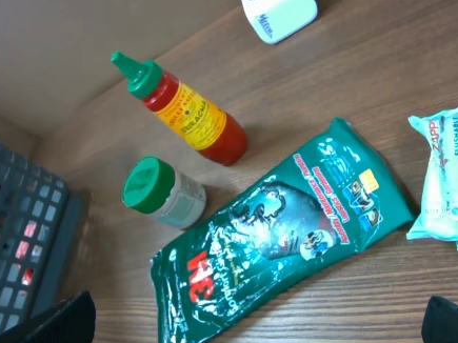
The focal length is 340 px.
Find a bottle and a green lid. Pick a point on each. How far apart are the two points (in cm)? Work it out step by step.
Bottle: at (210, 129), depth ≈ 39.0 cm
Green lid: at (151, 179), depth ≈ 38.2 cm
Offset across the image ≈ 8.6 cm
Depth offset = 39.0 - 38.2 = 0.8 cm
Total distance = sqrt(offset across the image^2 + depth offset^2) = sqrt(8.6^2 + 0.8^2) = 8.6 cm
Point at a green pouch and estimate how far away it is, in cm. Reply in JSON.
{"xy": [323, 205], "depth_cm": 32.0}
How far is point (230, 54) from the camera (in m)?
0.561
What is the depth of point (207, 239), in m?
0.388
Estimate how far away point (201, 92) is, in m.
0.563
